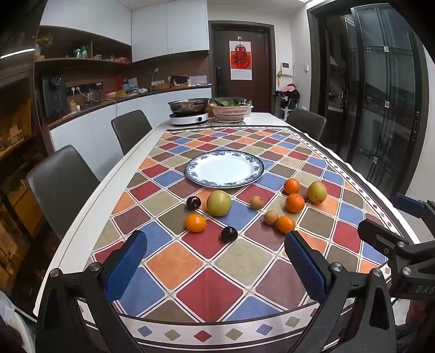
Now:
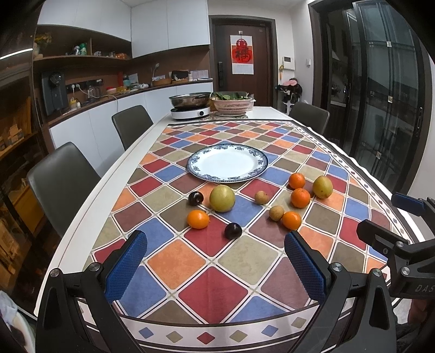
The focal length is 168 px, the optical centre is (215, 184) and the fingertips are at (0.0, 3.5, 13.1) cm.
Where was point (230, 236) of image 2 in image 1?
[226, 239]
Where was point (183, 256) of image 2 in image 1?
[181, 258]
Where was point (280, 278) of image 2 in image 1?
[274, 279]
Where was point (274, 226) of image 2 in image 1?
[269, 230]
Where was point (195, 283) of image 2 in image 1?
[193, 284]
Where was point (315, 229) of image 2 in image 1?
[309, 233]
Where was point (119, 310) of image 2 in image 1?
[119, 309]
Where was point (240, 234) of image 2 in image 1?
[236, 237]
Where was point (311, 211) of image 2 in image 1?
[305, 216]
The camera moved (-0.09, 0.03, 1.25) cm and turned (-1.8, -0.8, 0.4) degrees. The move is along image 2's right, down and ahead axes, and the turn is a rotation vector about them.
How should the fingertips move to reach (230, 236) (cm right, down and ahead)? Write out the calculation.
Same point in image 1: (226, 239)
Lens distortion: small
With the camera's turn undone = (226, 239) rotated by (1.8, 0.8, -0.4) degrees = (229, 233)
Shift in y = 233 - 236 = -3 px, too small to triangulate
Estimated depth ~ 25.2 cm
Right of the camera ~ 2.3 cm
Down from the camera ~ 8.0 cm
Offset = (right, down, depth) - fingertips = (2.3, 8.0, 25.2) - (0.0, 3.5, 13.1) = (2.3, 4.5, 12.1) cm
Between the fingers? no
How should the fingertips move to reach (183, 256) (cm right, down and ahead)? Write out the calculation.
Same point in image 1: (181, 258)
Lens distortion: small
With the camera's turn undone = (181, 258) rotated by (1.8, 0.8, -0.4) degrees = (184, 252)
Shift in y = 252 - 256 = -4 px, too small to triangulate
Estimated depth ~ 23.6 cm
Right of the camera ~ -4.8 cm
Down from the camera ~ 11.0 cm
Offset = (right, down, depth) - fingertips = (-4.8, 11.0, 23.6) - (0.0, 3.5, 13.1) = (-4.8, 7.5, 10.5) cm
Between the fingers? no
